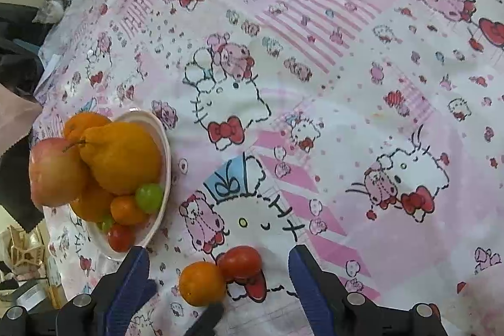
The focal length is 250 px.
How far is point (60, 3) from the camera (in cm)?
81.4
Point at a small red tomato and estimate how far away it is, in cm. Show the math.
Position in the image: (241, 262)
Edge pixels: (232, 247), (247, 278)
Size in pixels = √((247 - 232)² + (278 - 247)²) = 34 px
True size ≈ 2.9 cm
Depth = focal length × true size / size in pixels = 250 × 2.9 / 34 = 21.3 cm
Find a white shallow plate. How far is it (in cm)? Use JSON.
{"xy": [145, 118], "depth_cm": 29.9}
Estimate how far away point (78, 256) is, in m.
0.39
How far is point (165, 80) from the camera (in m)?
0.31
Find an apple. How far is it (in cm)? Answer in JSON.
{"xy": [59, 175], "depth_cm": 22.3}
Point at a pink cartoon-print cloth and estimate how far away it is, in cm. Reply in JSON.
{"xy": [348, 81], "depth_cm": 16.9}
